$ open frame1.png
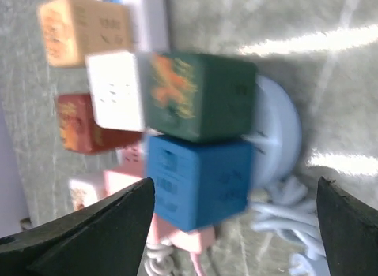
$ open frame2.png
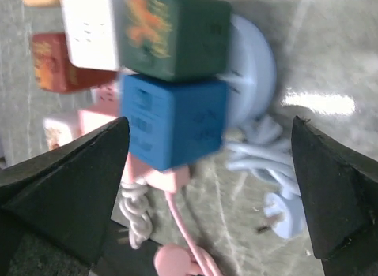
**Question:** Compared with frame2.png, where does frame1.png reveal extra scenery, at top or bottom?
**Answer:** top

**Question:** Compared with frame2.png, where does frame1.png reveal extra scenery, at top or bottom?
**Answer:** top

